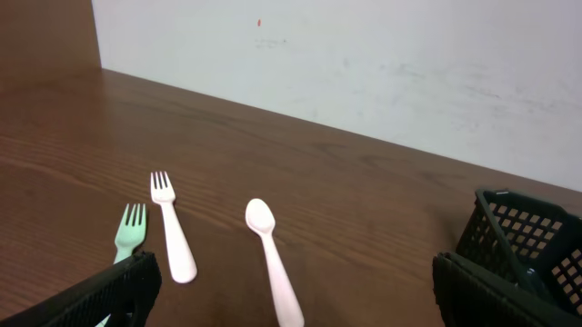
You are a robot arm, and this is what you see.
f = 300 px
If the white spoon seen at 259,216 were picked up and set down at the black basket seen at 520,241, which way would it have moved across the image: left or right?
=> Right.
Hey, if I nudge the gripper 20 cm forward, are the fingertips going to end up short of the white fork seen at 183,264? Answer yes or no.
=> No.
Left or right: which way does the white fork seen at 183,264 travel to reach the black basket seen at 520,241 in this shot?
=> Right.
